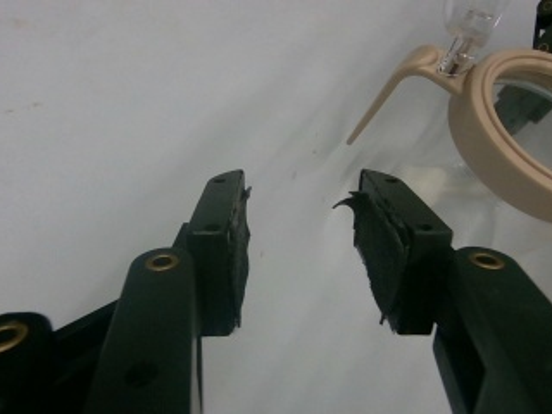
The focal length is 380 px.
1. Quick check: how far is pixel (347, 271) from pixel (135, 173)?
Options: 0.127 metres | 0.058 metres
0.127 metres
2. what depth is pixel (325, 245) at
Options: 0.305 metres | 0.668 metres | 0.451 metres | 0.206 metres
0.206 metres
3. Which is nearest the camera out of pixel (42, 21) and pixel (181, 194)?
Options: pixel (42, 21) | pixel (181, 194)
pixel (181, 194)
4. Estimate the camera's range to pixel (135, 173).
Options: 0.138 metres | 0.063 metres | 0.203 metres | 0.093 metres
0.203 metres
